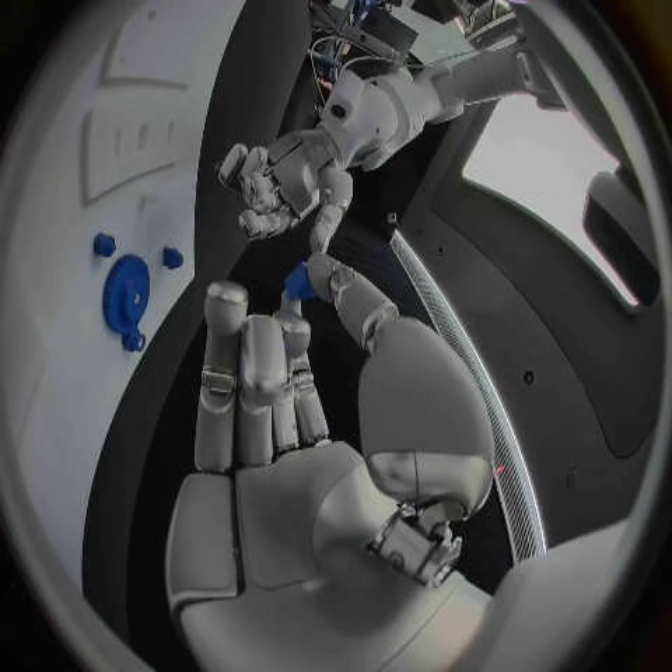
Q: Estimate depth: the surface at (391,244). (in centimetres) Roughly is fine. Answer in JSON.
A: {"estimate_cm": 266}
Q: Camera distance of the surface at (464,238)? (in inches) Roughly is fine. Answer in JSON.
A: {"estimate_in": 56}
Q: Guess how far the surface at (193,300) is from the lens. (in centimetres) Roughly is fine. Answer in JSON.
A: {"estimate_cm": 30}
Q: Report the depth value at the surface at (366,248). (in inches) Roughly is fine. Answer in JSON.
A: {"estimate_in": 80}
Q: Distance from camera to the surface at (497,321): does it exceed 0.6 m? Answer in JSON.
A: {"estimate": true}
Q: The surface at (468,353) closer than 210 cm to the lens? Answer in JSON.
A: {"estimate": true}
